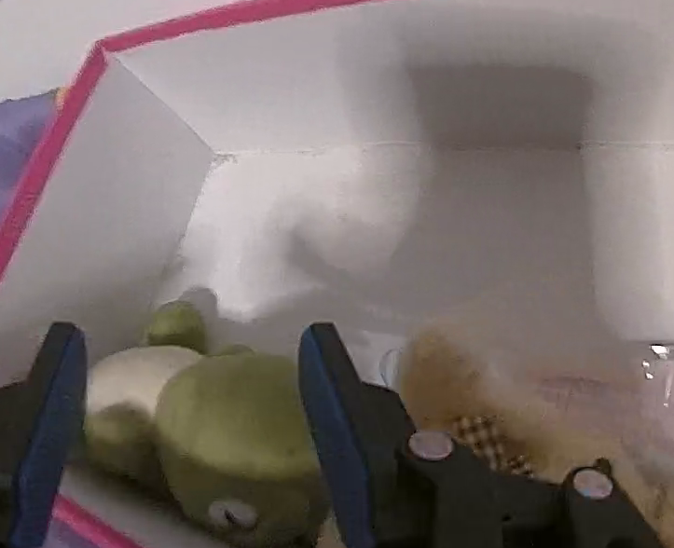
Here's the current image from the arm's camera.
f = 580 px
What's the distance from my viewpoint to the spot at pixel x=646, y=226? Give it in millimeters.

187

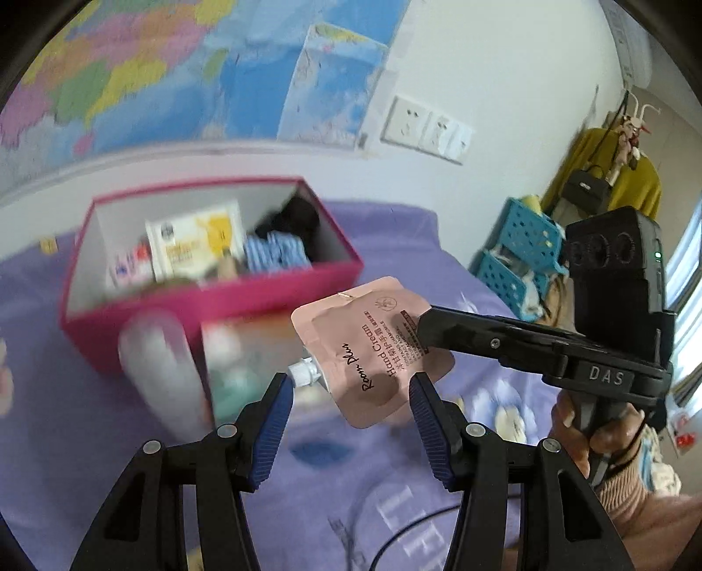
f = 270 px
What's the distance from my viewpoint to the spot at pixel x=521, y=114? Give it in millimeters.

466

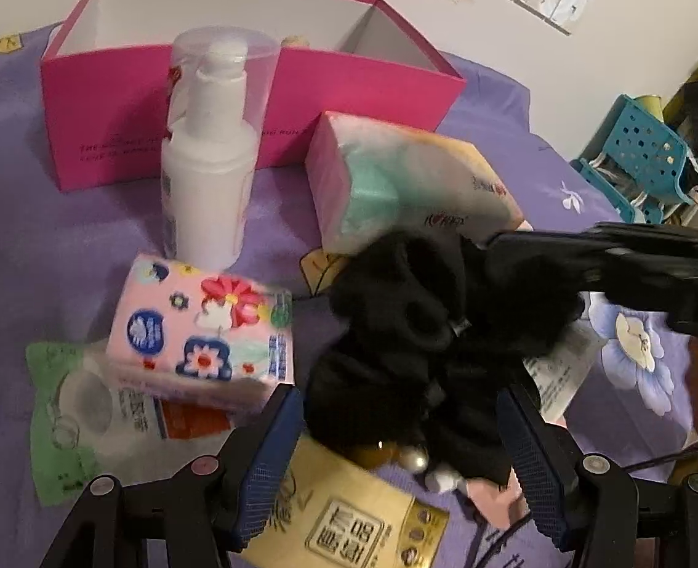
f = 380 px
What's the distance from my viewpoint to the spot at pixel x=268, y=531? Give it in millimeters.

104

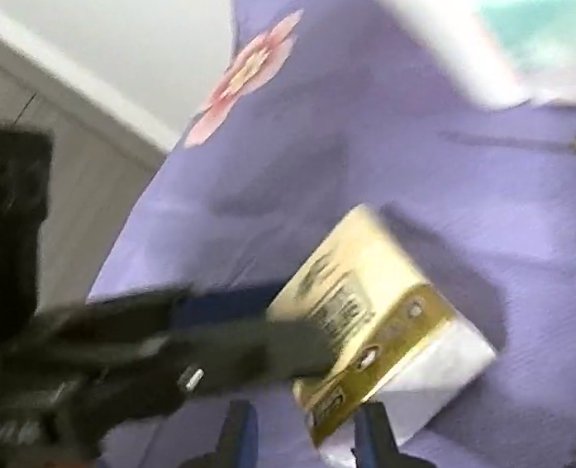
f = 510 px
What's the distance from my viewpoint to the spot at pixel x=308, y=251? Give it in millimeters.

226

